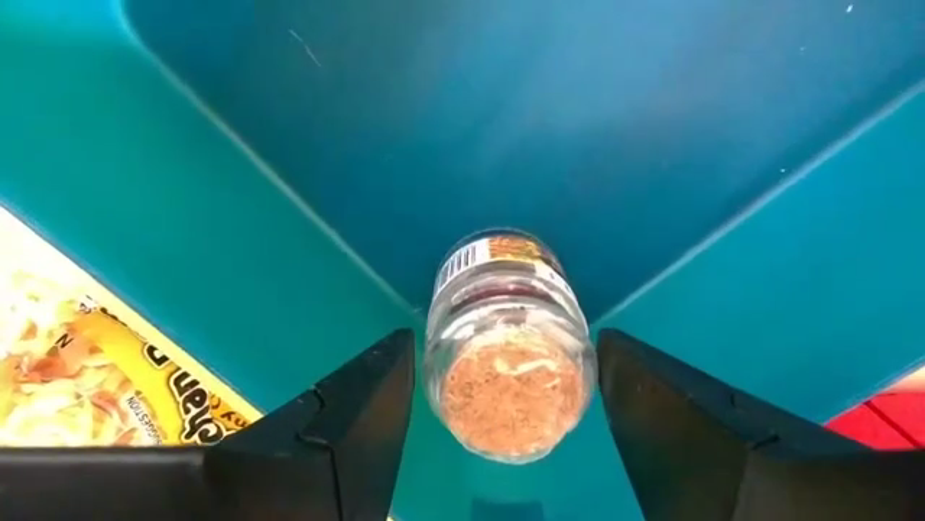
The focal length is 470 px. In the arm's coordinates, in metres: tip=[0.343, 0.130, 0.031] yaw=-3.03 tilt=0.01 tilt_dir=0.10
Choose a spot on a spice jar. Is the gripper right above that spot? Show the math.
Spice jar: at (509, 348)
Where the gripper would land: (510, 347)
Gap right in the image ≈ -0.002 m
Gap up in the image ≈ 0.011 m
Image right, in the arm's axes = (cos(yaw), sin(yaw)) = (cos(-3.03), sin(-3.03)) = (-0.994, -0.111)
Image up, in the arm's axes = (-sin(yaw), cos(yaw)) = (0.111, -0.994)
Move = gap right · image right + gap up · image up = -0.002 · (-0.994, -0.111) + 0.011 · (0.111, -0.994) = (0.003, -0.011) m
Goal = tip + move = (0.343, 0.130) + (0.003, -0.011) = (0.346, 0.119) m
Distance to move = √(0.003² + (-0.011)²) = 0.011 m
Lined up (within 0.02 m)? 0.011 < 0.02, so yes
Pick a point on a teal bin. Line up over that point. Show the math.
Teal bin: at (477, 132)
Where the gripper would land: (510, 347)
Gap right in the image ≈ -0.007 m
Gap up in the image ≈ 0.045 m
Image right, in the arm's axes = (cos(yaw), sin(yaw)) = (cos(-3.03), sin(-3.03)) = (-0.994, -0.111)
Image up, in the arm's axes = (-sin(yaw), cos(yaw)) = (0.111, -0.994)
Move = gap right · image right + gap up · image up = -0.007 · (-0.994, -0.111) + 0.045 · (0.111, -0.994) = (0.012, -0.044) m
Goal = tip + move = (0.343, 0.130) + (0.012, -0.044) = (0.355, 0.086) m
Distance to move = √(0.012² + (-0.044)²) = 0.046 m
Lined up before the move (within 0.02 m)? 0.046 ≥ 0.02, so no
